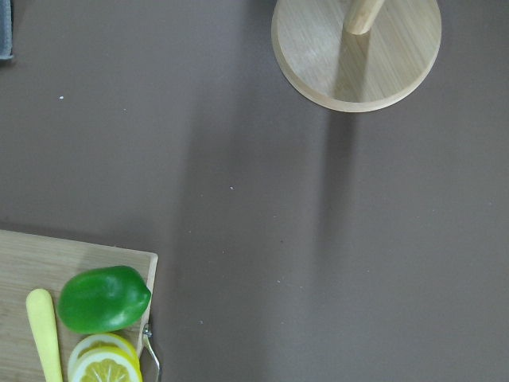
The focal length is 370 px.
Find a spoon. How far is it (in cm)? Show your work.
Location: (40, 304)
Endpoints: (33, 337), (56, 334)
Apparent span = sqrt((56 - 33)**2 + (337 - 334)**2) = 23 px
Actual span ~ 1.9 cm
Depth = focal length * actual span / apparent span = 370 * 1.9 / 23 = 30.6 cm
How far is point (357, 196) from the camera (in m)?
0.326
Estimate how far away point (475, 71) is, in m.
0.330
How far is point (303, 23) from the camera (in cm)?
33.0
